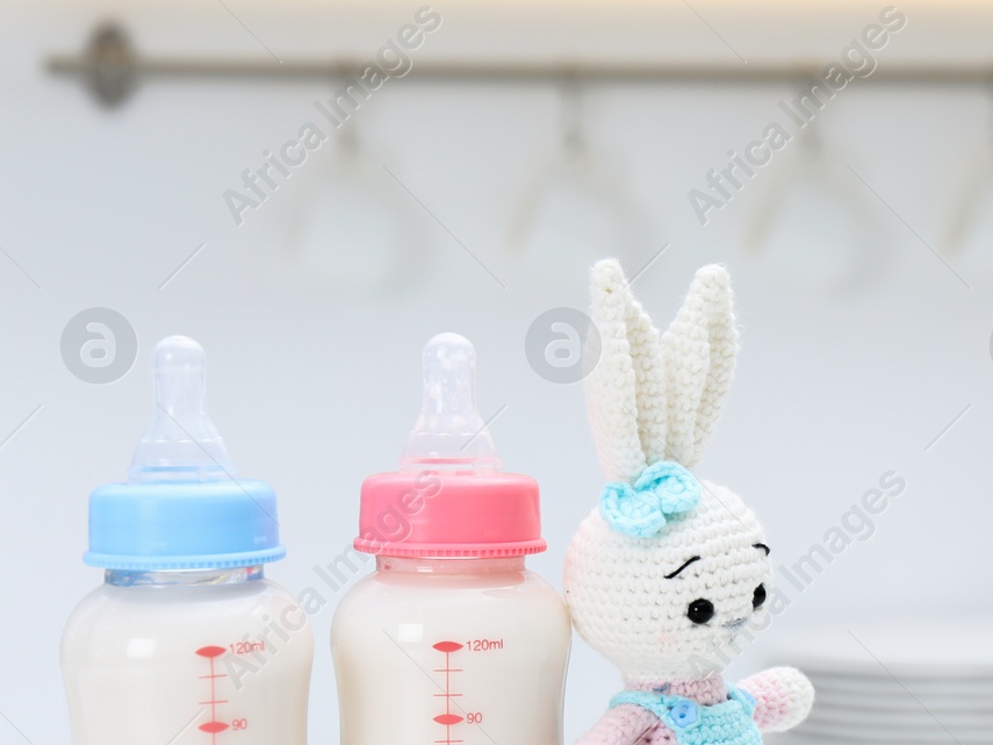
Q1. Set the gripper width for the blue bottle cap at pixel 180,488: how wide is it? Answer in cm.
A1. 4.0 centimetres

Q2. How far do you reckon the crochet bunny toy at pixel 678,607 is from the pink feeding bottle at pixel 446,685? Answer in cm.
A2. 5.7 centimetres

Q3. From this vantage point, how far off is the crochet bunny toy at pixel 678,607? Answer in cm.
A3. 60.2 centimetres

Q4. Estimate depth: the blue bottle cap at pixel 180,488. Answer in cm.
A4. 58.0 centimetres

